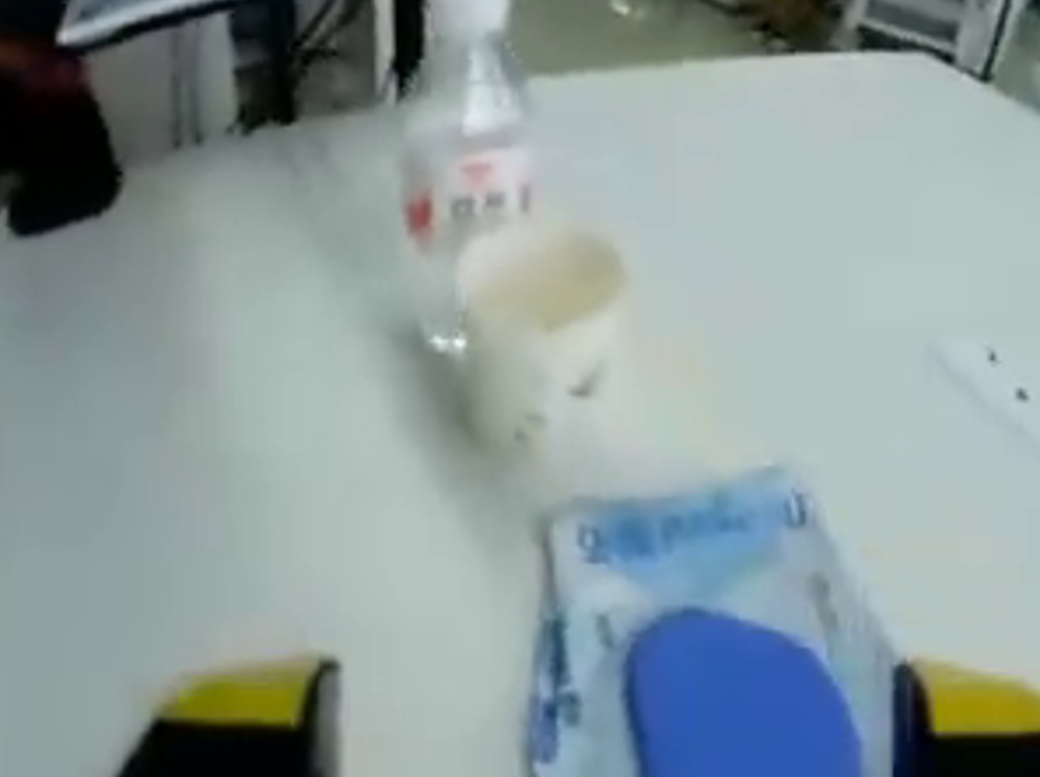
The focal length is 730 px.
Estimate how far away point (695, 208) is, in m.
0.50
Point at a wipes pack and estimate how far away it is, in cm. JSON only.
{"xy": [716, 656], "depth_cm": 23.5}
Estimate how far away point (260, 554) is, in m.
0.26
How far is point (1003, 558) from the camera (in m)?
0.29
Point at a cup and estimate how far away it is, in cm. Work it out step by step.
Location: (537, 285)
Edge pixels: (541, 222), (541, 442)
Size in pixels = 442 - 222 = 220 px
True size ~ 9.3 cm
Depth = focal length * true size / size in pixels = 730 * 9.3 / 220 = 30.9 cm
